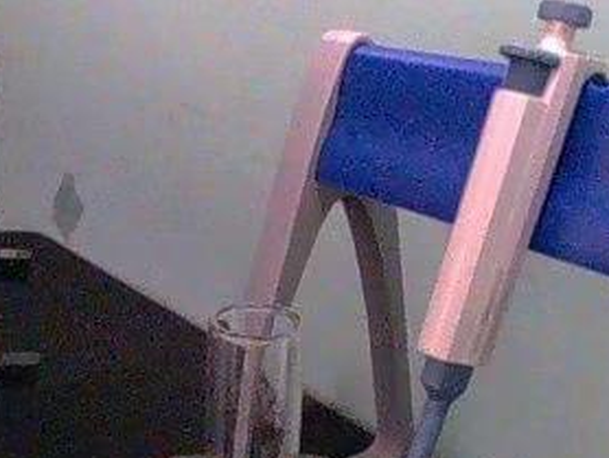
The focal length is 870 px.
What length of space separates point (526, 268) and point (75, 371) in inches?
13.51

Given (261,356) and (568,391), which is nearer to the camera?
(261,356)

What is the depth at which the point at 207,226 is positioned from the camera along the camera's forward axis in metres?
0.710

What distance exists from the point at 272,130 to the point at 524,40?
0.215m

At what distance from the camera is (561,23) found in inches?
12.38

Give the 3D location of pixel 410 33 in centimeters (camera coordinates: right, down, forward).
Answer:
(6.2, -11.6, 51.9)

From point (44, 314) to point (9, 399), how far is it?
15.2 cm

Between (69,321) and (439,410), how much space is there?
0.464m

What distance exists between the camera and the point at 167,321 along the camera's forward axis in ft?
2.427

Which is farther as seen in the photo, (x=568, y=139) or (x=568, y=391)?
(x=568, y=391)

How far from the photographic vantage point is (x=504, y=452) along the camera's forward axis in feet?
1.699

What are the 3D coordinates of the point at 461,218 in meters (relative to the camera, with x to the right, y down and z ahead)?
(0.056, -0.004, 0.323)

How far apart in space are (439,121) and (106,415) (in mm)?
336

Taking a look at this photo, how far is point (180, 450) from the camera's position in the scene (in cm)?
55.3

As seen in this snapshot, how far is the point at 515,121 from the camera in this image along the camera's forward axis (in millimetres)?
310

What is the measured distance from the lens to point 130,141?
0.776 metres

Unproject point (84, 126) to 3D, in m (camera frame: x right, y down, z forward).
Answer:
(-0.218, -0.102, 0.835)

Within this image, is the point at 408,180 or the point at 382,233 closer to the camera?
the point at 408,180

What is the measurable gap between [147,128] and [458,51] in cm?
34.0

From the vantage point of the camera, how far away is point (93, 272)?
2.745ft

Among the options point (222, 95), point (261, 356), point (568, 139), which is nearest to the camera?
point (261, 356)

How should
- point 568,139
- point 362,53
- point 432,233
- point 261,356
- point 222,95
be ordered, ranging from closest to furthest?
1. point 261,356
2. point 568,139
3. point 362,53
4. point 432,233
5. point 222,95

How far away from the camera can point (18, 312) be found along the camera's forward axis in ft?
2.435
